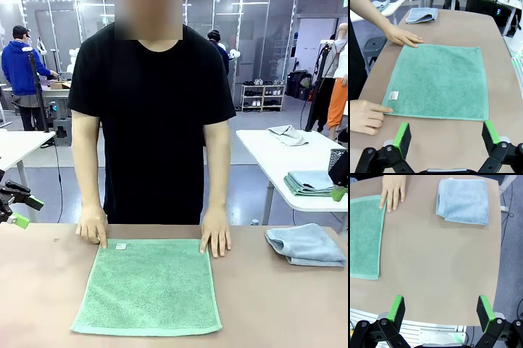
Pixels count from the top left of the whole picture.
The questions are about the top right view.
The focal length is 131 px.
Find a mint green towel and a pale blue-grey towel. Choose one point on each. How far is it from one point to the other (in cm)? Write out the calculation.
Mint green towel: pixel (439, 80), depth ≈ 45.4 cm
Pale blue-grey towel: pixel (421, 15), depth ≈ 69.3 cm
Difference in the image plane ≈ 43.1 cm
Depth difference = 69.3 - 45.4 = 23.9 cm
Distance = √(difference in the image plane² + depth difference²) = √(43.1² + 23.9²) = 49.3 cm
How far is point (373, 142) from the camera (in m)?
0.320
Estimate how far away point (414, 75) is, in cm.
46.0
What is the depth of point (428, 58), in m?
0.513
